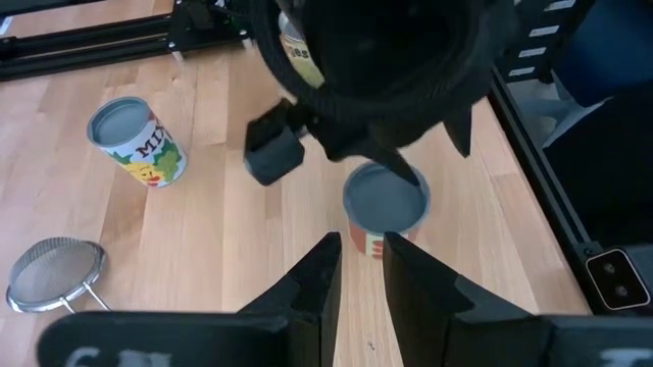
the can at x=128, y=133 grasp width ... 2.3 inches
the can at x=128, y=133 camera range ... 12.9 inches
